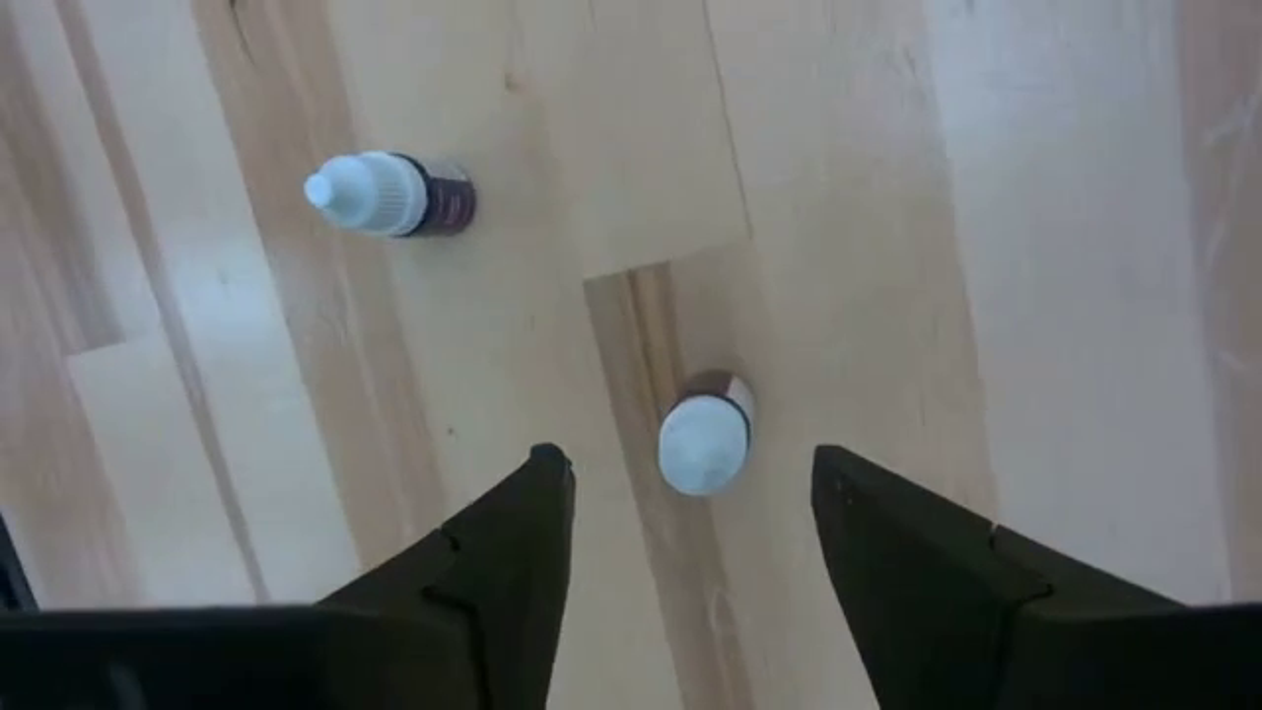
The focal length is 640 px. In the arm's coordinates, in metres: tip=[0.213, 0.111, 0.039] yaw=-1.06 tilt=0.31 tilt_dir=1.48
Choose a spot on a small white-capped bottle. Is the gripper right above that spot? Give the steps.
Small white-capped bottle: pixel (391, 196)
Where the gripper would land: (705, 443)
Offset right in the picture ~ -0.066 m
Offset up in the picture ~ 0.046 m
Picture right, in the arm's axes = (cos(yaw), sin(yaw)) = (cos(-1.06), sin(-1.06)) = (0.489, -0.872)
Picture up, in the arm's axes = (-sin(yaw), cos(yaw)) = (0.872, 0.489)
Move = offset right * picture right + offset up * picture up = -0.066 * (0.489, -0.872) + 0.046 * (0.872, 0.489) = (0.008, 0.080) m
Goal = tip + move = (0.213, 0.111) + (0.008, 0.080) = (0.221, 0.191) m
Distance to move = sqrt(0.008**2 + 0.080**2) = 0.080 m
Lined up (within 0.02 m)? 0.080 >= 0.02, so no
